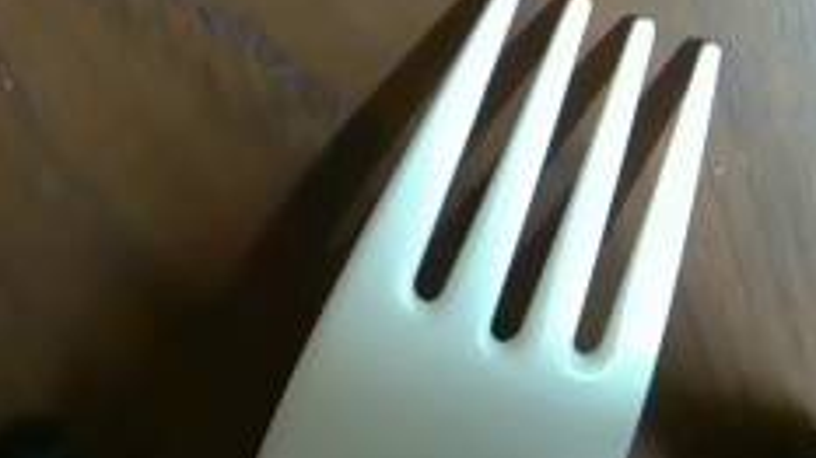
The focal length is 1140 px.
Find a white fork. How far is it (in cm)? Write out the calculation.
Location: (446, 449)
Edge pixels: (318, 330), (625, 448)
Apparent size = √((625 − 318)² + (448 − 330)²) = 329 px
Real size ≈ 2.5 cm
Distance = focal length × real size / apparent size = 1140 × 2.5 / 329 = 8.7 cm
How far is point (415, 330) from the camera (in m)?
0.084
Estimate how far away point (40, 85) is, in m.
0.089
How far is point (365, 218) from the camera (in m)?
0.091
